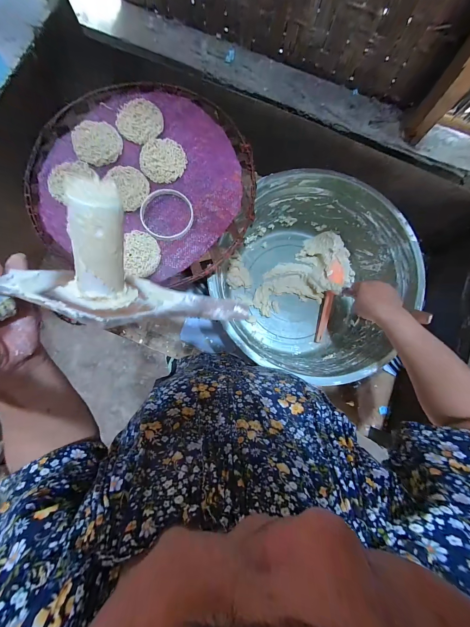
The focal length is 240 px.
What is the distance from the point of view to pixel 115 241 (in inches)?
6.58

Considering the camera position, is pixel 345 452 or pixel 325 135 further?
pixel 325 135

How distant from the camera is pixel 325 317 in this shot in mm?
592

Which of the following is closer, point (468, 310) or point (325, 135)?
point (468, 310)

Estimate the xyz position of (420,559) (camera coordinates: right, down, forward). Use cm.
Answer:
(11.8, 15.6, 15.4)

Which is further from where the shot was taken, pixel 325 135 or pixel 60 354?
pixel 60 354

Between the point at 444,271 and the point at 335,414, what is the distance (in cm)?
50.9

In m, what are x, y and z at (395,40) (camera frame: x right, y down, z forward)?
(0.320, -0.543, 0.481)

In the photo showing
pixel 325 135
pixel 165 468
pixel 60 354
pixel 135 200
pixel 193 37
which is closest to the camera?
pixel 165 468

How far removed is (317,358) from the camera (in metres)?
0.576

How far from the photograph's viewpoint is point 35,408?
25.9 centimetres

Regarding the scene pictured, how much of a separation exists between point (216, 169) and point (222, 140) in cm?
5.6

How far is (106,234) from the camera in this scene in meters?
0.159

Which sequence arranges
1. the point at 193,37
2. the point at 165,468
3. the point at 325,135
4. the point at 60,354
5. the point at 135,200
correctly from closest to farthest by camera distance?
the point at 165,468, the point at 135,200, the point at 325,135, the point at 193,37, the point at 60,354

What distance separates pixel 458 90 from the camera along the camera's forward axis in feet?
1.459

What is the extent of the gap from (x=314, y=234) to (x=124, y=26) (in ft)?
2.222

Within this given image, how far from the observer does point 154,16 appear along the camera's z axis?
59.2cm

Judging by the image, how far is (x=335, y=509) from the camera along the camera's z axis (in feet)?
0.617

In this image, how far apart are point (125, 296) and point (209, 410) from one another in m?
0.171

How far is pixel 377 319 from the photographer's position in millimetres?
414

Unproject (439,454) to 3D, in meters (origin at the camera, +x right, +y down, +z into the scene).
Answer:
(0.203, 0.140, 0.240)

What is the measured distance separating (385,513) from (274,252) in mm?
553

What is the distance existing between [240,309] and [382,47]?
26.50 inches
